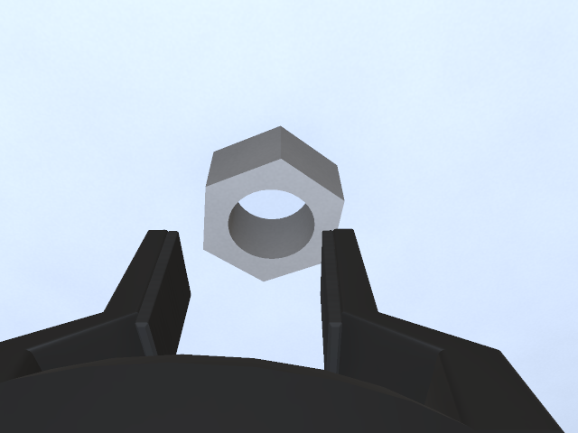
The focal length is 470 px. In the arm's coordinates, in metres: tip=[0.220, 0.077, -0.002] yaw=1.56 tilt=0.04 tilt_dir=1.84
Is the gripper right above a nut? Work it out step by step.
Nut: at (265, 236)
Going straight down, the gripper lands at: (257, 185)
Gap right in the image: about 0.002 m
Gap up in the image: about -0.011 m
Image right, in the arm's axes = (cos(yaw), sin(yaw)) = (cos(1.56), sin(1.56)) = (0.011, 1.000)
Image up, in the arm's axes = (-sin(yaw), cos(yaw)) = (-1.000, 0.011)
Move = gap right * image right + gap up * image up = 0.002 * (0.011, 1.000) + (-0.011) * (-1.000, 0.011) = (0.011, 0.002) m
Goal = tip + move = (0.220, 0.077) + (0.011, 0.002) = (0.231, 0.079) m
Length of the move = sqrt(0.011^2 + 0.002^2) = 0.011 m
Lined up (within 0.02 m)? 0.011 < 0.02, so yes
